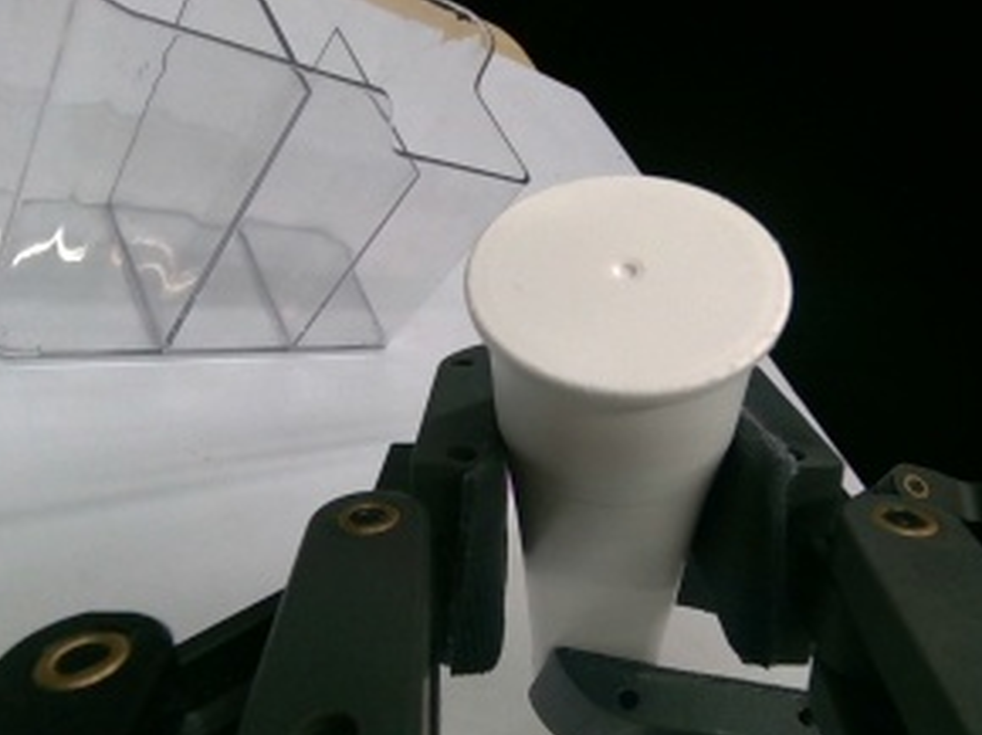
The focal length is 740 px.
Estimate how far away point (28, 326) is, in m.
0.18
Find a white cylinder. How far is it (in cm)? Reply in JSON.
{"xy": [628, 276], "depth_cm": 7.6}
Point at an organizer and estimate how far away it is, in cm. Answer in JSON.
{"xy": [235, 167], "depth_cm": 16.1}
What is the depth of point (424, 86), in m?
0.24
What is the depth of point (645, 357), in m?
0.07
